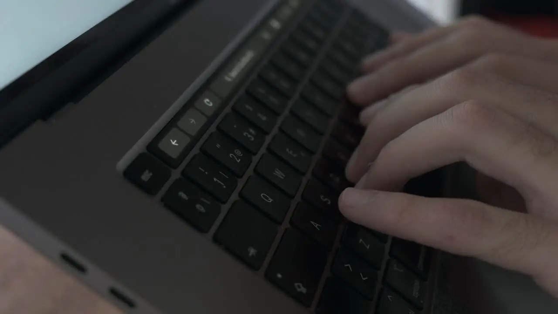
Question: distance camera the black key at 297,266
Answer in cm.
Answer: About 18.8cm from the camera.

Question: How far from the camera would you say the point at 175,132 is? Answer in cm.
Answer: The point at 175,132 sits about 19.9cm away.

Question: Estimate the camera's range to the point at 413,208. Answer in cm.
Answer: Close to 19.3cm.

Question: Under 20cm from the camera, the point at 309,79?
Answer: no

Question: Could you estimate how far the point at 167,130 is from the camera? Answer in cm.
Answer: Approximately 19.9cm.

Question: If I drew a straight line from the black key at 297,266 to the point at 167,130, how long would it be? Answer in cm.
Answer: 6.1cm

